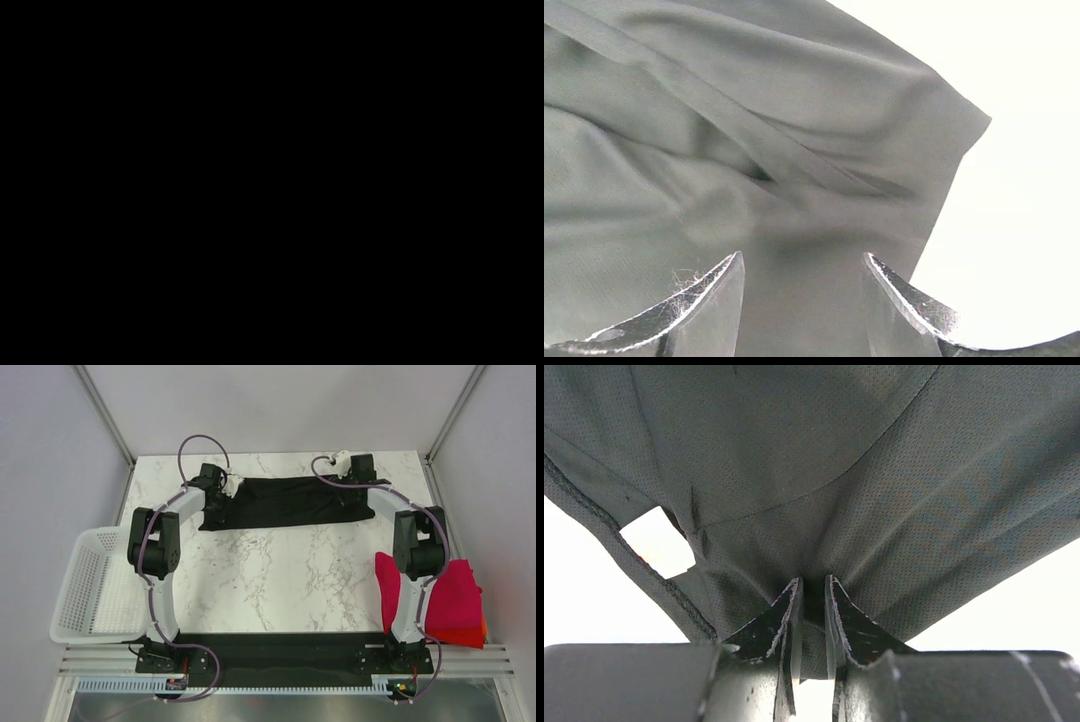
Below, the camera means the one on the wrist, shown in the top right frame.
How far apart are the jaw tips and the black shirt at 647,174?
9.0 cm
